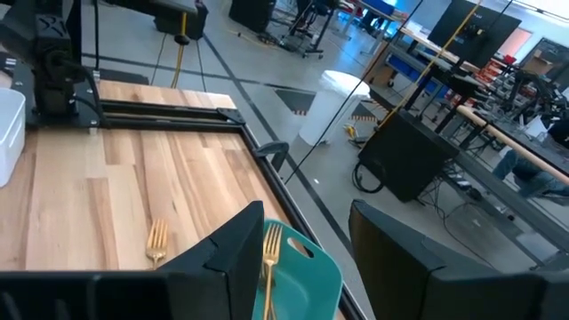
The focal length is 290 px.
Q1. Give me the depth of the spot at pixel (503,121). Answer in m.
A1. 2.34

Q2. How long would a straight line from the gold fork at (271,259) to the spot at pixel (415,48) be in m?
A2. 4.36

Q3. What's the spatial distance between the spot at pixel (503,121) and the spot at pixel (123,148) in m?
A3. 2.80

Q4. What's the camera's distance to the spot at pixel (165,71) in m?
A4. 2.53

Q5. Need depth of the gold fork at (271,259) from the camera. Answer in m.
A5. 0.42

